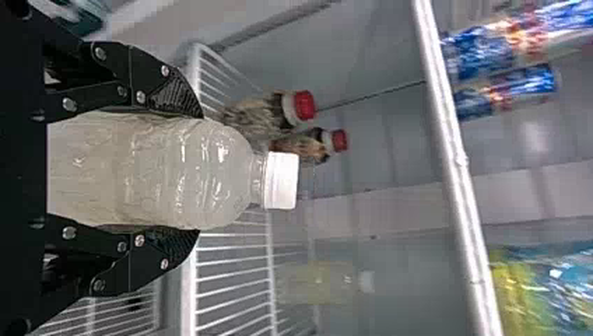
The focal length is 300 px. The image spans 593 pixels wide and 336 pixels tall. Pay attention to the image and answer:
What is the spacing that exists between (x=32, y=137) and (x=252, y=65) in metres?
0.435

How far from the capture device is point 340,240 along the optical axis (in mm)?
616

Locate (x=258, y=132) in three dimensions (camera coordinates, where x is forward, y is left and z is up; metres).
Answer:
(0.405, 0.057, 0.046)

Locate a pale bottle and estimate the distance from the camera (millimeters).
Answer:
(228, 168), 150 millimeters

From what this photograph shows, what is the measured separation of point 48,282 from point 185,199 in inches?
2.26

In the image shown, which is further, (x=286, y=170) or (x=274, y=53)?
(x=274, y=53)

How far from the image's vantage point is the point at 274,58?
0.483m

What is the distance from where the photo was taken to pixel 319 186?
67.2cm

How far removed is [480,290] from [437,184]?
359 millimetres

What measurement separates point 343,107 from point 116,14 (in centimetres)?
44.1

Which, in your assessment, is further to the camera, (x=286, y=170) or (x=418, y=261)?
(x=418, y=261)

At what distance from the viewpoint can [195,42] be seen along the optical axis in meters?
0.423

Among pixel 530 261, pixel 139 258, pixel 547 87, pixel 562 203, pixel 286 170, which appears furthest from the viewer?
pixel 562 203

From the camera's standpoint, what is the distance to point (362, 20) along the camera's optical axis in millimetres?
421

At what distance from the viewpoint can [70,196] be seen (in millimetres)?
140

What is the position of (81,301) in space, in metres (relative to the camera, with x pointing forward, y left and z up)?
(0.635, 0.463, -0.285)

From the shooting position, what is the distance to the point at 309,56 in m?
0.490

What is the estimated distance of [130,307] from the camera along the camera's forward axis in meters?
0.727
